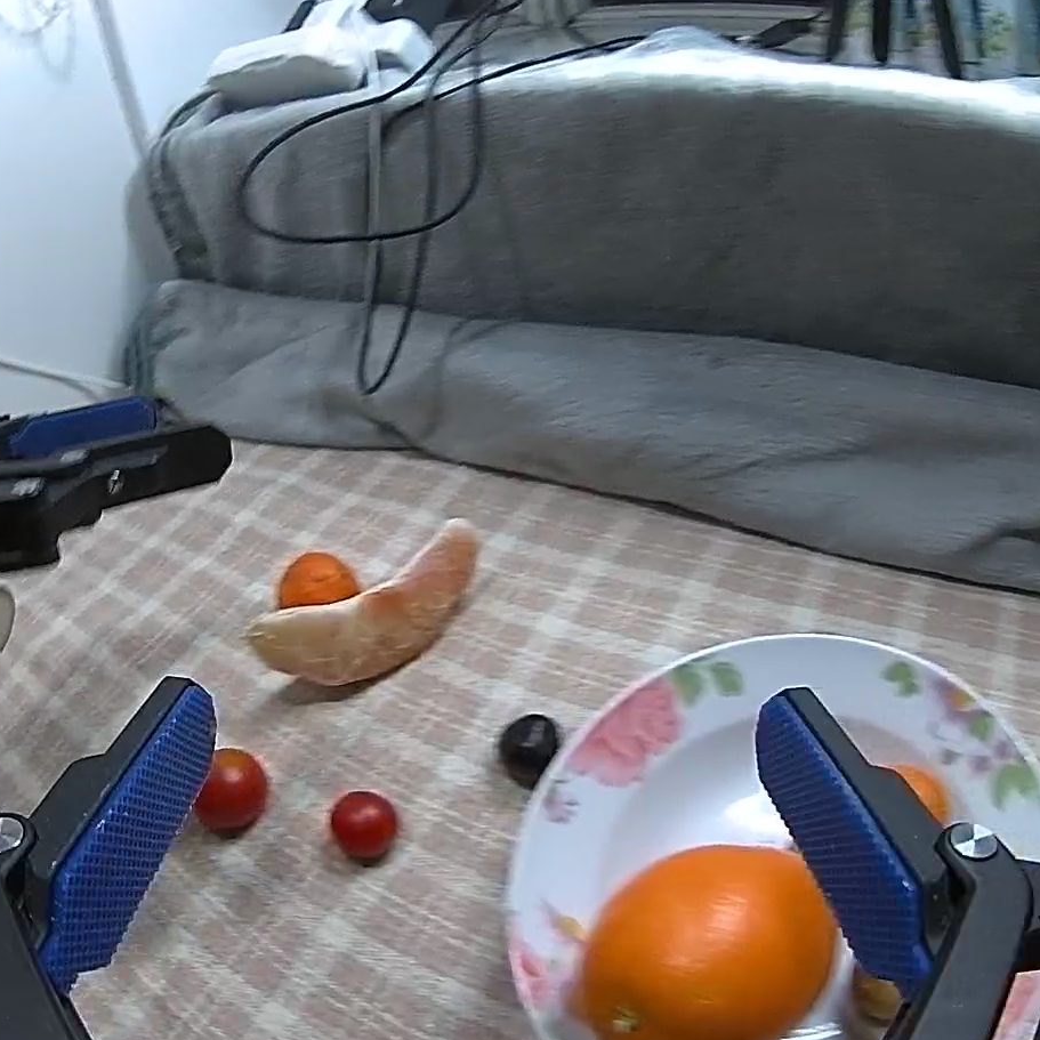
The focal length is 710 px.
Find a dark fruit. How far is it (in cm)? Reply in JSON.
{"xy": [532, 748], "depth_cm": 23.6}
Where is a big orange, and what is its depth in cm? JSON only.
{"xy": [709, 962], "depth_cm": 12.3}
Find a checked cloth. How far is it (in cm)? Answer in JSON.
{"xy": [363, 1031], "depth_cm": 17.4}
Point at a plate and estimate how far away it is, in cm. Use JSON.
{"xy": [703, 746], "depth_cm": 22.3}
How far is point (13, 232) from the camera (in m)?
0.382
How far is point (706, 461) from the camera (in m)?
0.312
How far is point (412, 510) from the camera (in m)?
0.372
